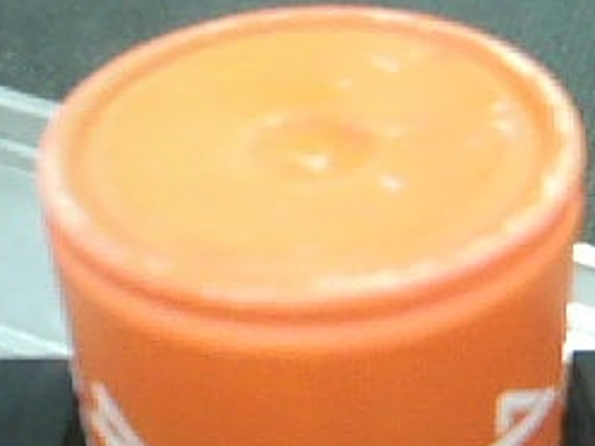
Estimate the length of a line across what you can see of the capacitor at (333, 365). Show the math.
Real size ≈ 3.6 cm
Opposite edges: (70, 365), (565, 365)
Size in the image = 565 − 70 = 495 px
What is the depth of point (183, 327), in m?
0.07
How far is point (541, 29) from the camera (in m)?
0.26
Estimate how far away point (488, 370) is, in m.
0.08
